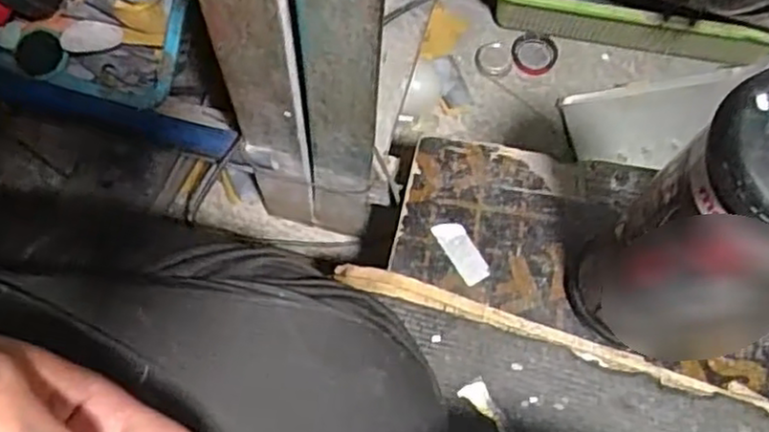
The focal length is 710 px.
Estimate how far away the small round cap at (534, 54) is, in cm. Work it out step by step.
Opposite edges: (511, 54), (558, 54)
True size ≈ 5.0 cm
Size in the image = 558 − 511 = 47 px
Distance from the camera = focal length × true size / size in the image = 710 × 5.0 / 47 = 75.5 cm
